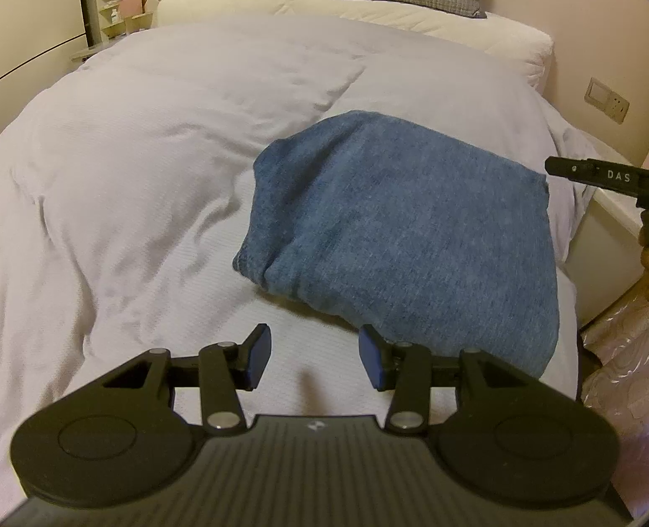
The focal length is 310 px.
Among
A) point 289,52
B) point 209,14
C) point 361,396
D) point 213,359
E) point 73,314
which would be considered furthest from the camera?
point 209,14

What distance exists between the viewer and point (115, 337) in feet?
0.744

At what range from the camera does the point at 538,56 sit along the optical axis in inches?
20.17

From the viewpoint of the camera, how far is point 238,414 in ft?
0.212

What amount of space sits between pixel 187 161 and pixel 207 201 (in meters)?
0.065

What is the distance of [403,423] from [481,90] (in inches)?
21.88

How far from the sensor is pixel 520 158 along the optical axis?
347 millimetres

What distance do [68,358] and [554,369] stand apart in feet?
1.418

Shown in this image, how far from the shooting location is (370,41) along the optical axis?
1.784ft

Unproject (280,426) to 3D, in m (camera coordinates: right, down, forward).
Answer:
(-0.009, 0.035, 0.061)

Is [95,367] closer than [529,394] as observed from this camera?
No

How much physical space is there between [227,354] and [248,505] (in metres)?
0.064

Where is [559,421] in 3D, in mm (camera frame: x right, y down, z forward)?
(55, 37, 50)

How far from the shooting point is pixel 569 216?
31.1 cm

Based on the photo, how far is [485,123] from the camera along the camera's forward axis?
0.381m

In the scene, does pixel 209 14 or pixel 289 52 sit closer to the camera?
pixel 289 52

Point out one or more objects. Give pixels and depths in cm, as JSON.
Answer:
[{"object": "bed", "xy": [153, 164], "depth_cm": 31.6}]

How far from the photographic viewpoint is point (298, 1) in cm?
72.2
